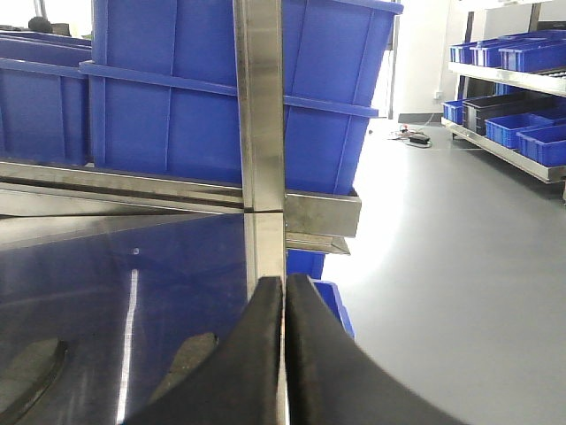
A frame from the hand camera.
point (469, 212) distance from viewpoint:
2906 millimetres.
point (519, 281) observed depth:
2123 millimetres.
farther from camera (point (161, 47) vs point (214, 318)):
Point (161, 47).
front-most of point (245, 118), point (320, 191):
Point (245, 118).
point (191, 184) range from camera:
687 millimetres.
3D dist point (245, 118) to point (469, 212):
2638 millimetres.
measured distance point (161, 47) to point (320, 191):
343 millimetres.
